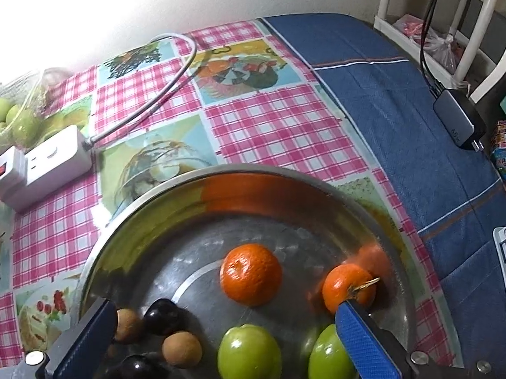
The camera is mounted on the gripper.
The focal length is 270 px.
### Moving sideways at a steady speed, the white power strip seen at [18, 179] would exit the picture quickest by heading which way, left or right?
Left.

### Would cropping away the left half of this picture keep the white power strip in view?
No.

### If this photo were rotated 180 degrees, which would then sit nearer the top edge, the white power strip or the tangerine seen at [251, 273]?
The tangerine.

